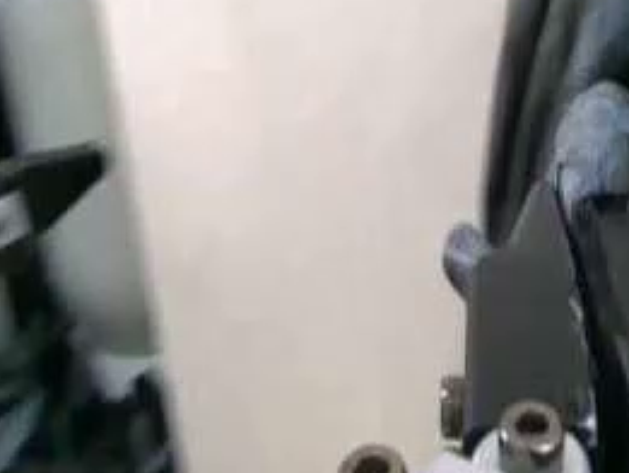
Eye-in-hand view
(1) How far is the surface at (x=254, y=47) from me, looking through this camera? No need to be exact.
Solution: 64 cm from the camera.
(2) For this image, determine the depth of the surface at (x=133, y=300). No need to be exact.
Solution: 114 cm, roughly.
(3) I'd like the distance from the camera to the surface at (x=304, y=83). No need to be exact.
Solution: Somewhere near 61 cm.
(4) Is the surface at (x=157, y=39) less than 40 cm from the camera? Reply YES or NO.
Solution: NO
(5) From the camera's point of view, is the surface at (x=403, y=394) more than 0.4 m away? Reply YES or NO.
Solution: YES
